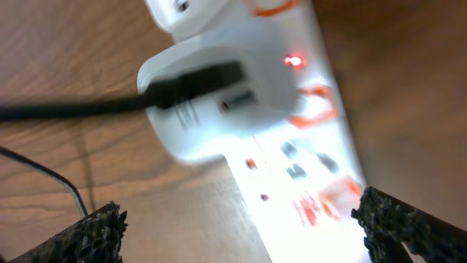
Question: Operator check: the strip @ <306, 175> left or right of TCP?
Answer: right

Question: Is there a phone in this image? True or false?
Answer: false

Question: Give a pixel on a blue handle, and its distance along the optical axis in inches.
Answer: no blue handle visible

